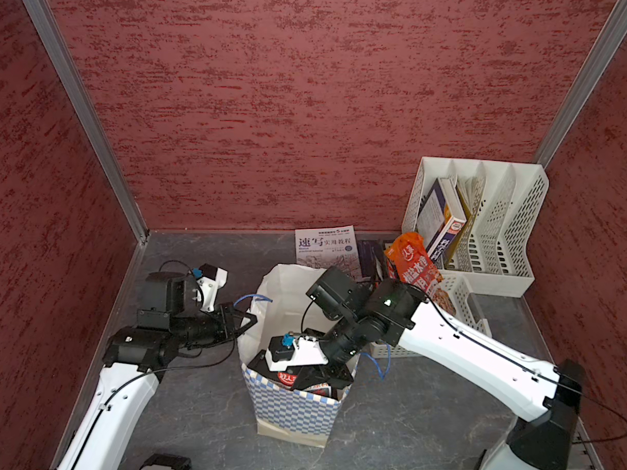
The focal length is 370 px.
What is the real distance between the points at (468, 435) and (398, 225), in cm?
66.9
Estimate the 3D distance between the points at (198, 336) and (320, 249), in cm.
62.0
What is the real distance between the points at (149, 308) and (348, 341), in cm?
30.5
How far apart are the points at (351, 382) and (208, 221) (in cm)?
82.6
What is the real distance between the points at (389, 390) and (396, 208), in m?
0.577
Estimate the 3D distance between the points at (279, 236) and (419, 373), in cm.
60.1
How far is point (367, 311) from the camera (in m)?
0.498
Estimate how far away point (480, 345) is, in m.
0.462
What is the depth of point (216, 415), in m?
0.862
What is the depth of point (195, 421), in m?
0.854
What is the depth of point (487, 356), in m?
0.459
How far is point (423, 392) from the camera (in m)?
0.899
